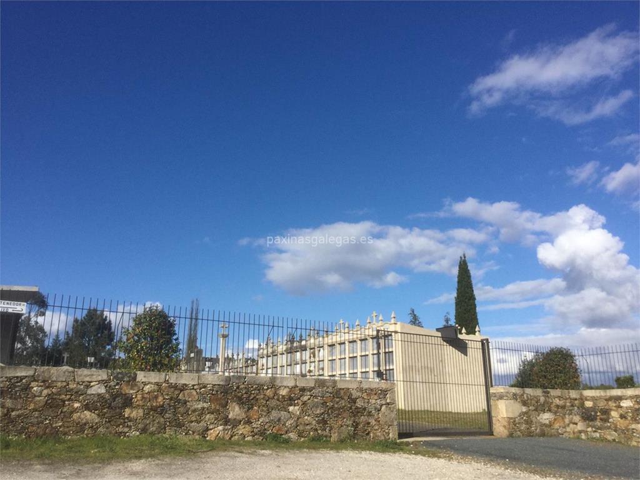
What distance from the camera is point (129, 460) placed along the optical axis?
277 inches

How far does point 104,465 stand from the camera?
22.0 ft

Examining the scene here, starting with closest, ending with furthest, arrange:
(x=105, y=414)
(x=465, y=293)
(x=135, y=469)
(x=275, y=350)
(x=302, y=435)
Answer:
(x=135, y=469)
(x=105, y=414)
(x=302, y=435)
(x=275, y=350)
(x=465, y=293)

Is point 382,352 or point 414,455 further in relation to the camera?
point 382,352

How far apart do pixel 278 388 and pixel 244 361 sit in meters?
1.04

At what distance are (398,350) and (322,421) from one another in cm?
758

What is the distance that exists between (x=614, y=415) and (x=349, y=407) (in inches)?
305

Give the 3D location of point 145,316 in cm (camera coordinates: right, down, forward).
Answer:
(-340, 150, 956)

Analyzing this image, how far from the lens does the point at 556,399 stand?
13719 mm

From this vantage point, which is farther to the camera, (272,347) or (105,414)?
(272,347)

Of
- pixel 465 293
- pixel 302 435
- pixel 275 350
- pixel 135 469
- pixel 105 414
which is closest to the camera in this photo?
pixel 135 469

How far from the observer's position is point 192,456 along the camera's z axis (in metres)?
7.60

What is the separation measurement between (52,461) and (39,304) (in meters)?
2.58

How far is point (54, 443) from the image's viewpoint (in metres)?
7.68

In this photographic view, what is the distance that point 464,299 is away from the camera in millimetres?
28094

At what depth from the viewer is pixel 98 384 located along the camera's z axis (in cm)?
831

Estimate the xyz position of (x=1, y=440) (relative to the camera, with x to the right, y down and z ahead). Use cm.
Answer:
(-477, 301, 734)

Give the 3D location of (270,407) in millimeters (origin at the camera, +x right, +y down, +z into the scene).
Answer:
(-978, 3345, 9758)

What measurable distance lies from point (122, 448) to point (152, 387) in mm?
1222

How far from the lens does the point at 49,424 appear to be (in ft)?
25.7

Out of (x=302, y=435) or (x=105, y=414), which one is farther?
(x=302, y=435)

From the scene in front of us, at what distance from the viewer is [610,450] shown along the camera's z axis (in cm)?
1124

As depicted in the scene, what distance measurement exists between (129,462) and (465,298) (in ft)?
78.3
